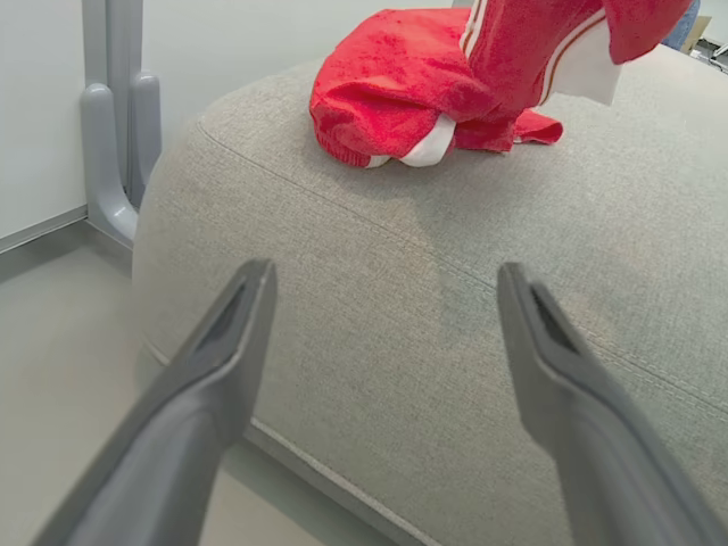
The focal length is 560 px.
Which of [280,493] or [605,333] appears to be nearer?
[605,333]

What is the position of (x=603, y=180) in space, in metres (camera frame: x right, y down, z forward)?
(0.181, -0.070, 0.418)

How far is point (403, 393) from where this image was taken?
36.8cm

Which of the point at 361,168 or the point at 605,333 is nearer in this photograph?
the point at 605,333

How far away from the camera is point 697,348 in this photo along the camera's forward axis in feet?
1.067

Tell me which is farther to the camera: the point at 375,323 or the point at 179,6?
the point at 179,6

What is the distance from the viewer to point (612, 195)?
0.406 metres

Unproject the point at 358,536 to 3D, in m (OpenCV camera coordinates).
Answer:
(-0.004, 0.242, 0.523)

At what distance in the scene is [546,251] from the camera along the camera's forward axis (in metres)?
0.356

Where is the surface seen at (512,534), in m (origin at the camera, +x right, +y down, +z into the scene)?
(0.098, 0.172, 0.373)

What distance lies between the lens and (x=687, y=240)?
1.259 feet

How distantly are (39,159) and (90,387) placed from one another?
248 mm

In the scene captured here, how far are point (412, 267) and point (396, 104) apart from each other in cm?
10.5

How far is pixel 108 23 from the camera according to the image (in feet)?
1.928

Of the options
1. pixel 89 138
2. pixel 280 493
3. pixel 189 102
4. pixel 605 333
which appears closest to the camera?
pixel 605 333

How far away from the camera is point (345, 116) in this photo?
0.353 metres

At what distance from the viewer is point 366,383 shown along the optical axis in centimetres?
37.9

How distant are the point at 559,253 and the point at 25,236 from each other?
58.0 cm

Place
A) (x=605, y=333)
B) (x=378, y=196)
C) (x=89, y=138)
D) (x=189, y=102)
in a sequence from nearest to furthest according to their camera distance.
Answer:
1. (x=605, y=333)
2. (x=378, y=196)
3. (x=89, y=138)
4. (x=189, y=102)

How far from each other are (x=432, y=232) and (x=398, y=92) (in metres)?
0.091

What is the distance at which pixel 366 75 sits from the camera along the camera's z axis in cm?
36.2

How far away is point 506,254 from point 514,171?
0.081 meters

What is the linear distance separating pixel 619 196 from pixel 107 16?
537mm
